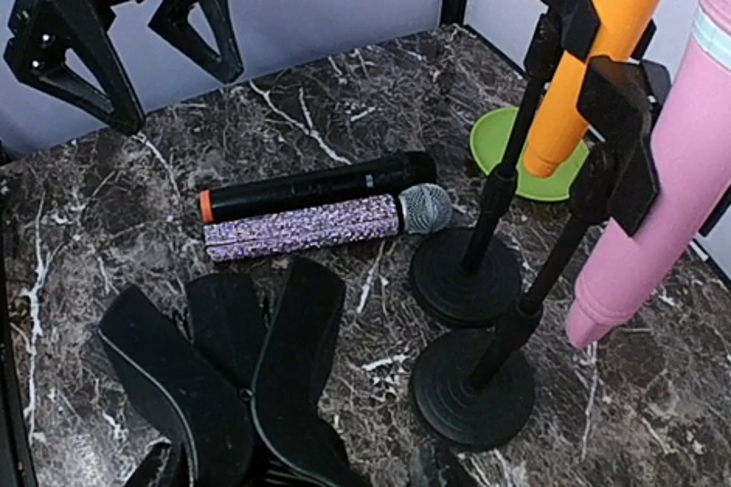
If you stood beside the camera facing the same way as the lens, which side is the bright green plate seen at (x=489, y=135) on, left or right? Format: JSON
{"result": "right"}

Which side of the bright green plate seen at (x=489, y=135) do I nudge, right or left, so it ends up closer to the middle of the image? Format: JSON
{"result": "right"}

